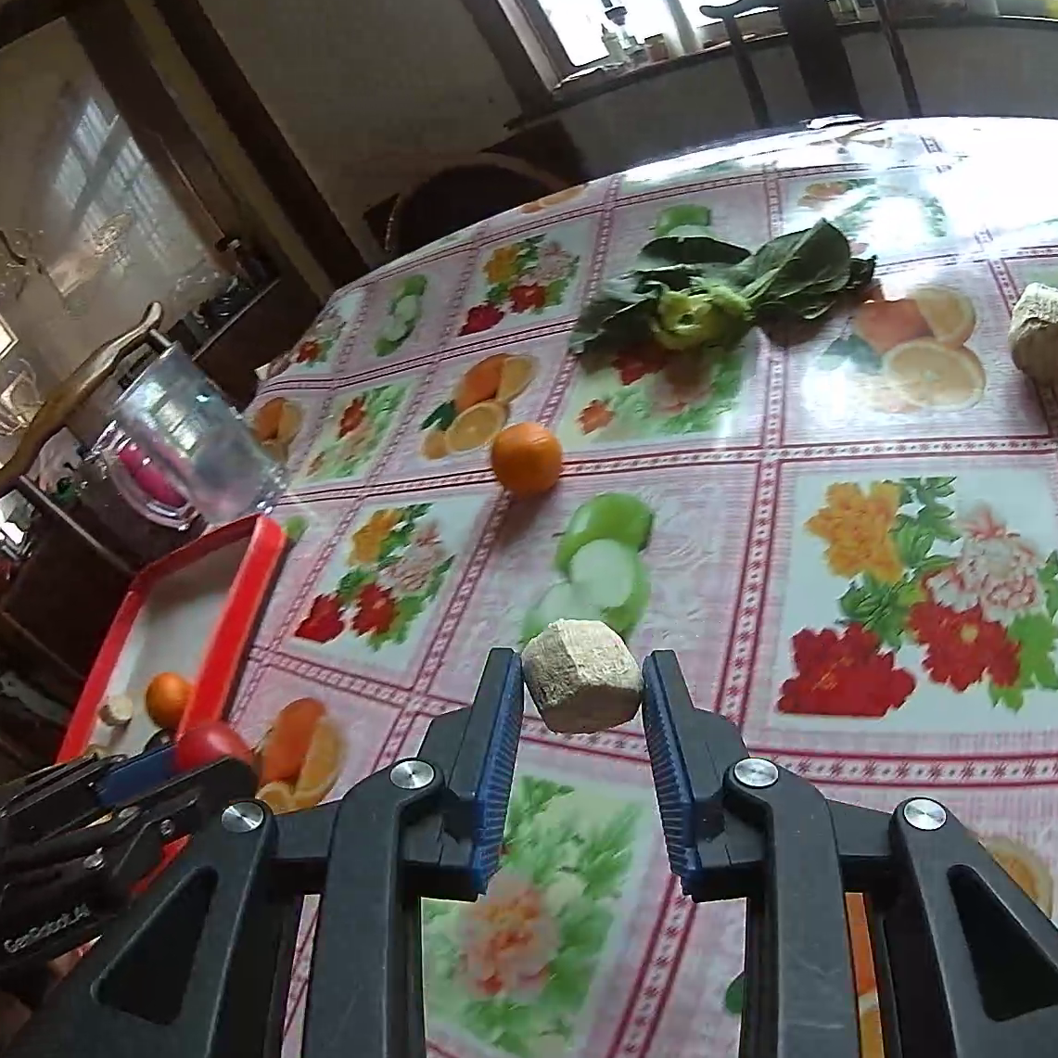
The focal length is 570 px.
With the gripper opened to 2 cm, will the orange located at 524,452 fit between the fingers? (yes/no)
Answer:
no
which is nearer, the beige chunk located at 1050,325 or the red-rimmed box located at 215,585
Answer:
the beige chunk
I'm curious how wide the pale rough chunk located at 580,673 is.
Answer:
roughly 2.3 cm
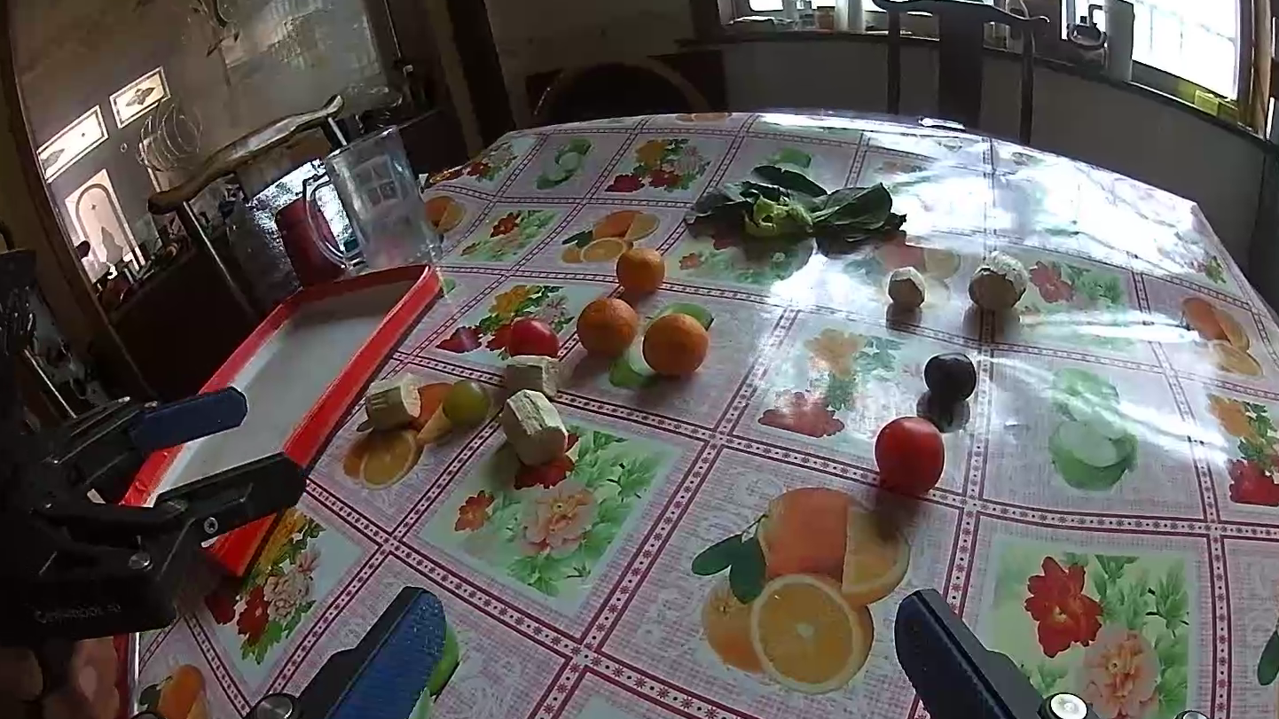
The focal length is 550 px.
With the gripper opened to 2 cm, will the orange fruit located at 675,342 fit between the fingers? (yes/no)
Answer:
no
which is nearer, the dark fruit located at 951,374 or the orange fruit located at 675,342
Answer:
the dark fruit
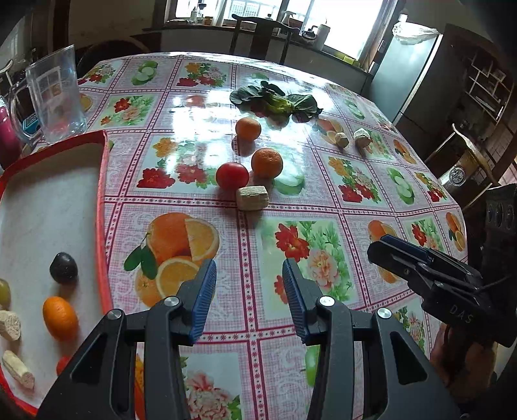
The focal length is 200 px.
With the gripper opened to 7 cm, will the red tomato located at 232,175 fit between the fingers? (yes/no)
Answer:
yes
